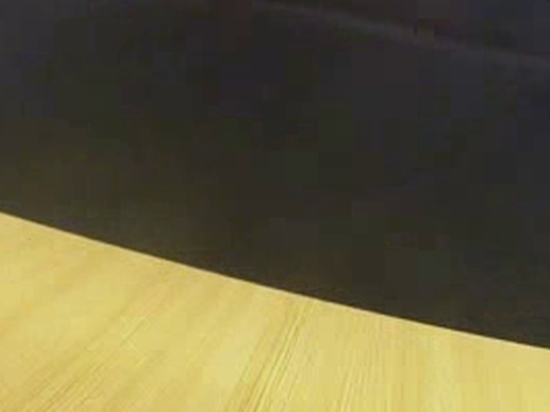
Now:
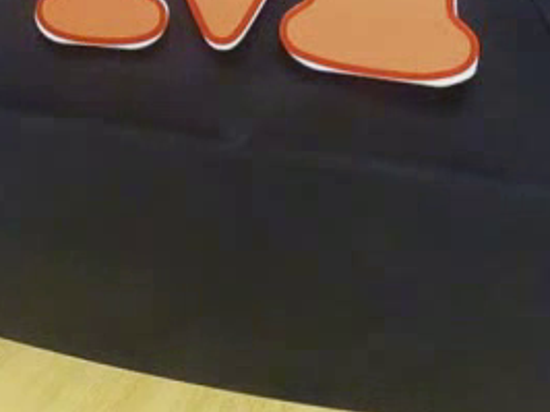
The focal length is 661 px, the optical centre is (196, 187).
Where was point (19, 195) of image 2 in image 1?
[7, 52]
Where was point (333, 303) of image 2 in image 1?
[292, 163]
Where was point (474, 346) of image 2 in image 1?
[433, 221]
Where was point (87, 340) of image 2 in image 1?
[56, 202]
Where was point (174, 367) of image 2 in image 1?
[136, 232]
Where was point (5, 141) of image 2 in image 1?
[0, 1]
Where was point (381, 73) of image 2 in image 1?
out of view
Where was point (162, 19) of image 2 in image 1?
out of view
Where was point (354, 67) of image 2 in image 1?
out of view
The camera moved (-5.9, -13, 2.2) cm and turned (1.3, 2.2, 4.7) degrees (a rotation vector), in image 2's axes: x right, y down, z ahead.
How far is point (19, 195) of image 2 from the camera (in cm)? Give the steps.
Match in image 1: (7, 52)
Lens distortion: too large to triangulate
Depth ≈ 60.2 cm
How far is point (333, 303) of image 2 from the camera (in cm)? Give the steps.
Match in image 1: (292, 163)
Lens distortion: too large to triangulate
Depth ≈ 55.7 cm
